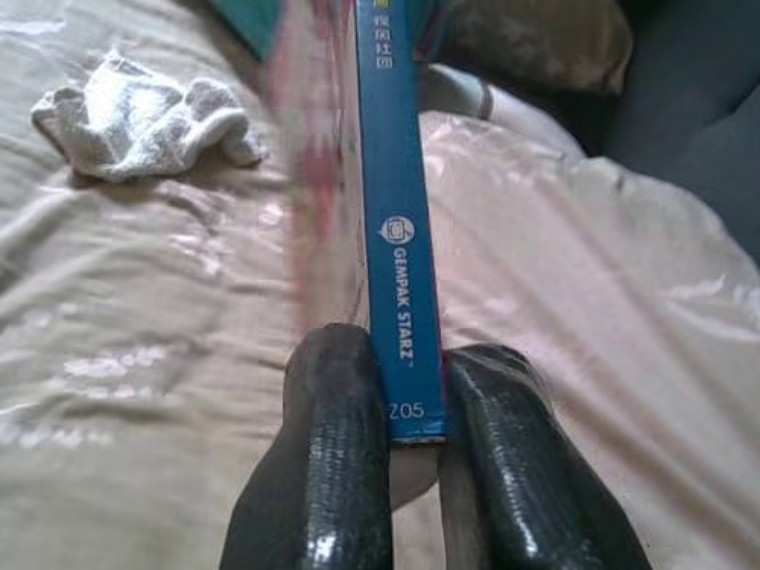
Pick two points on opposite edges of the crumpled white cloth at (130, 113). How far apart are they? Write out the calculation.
Real span ≈ 17.8 cm
Endpoints: (34, 125), (240, 100)
Apparent span = √((240 − 34)² + (125 − 100)²) = 208 px
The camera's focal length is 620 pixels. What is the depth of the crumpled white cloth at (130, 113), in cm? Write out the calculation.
Distance from the camera = focal length × real span / apparent span = 620 × 17.8 / 208 = 53.1 cm
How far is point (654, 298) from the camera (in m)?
0.498
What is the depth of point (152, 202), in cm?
51.7
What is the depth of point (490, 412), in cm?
7.6
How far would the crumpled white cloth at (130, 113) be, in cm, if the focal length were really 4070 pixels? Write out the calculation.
Distance from the camera = focal length × real span / apparent span = 4070 × 17.8 / 208 = 348.3 cm
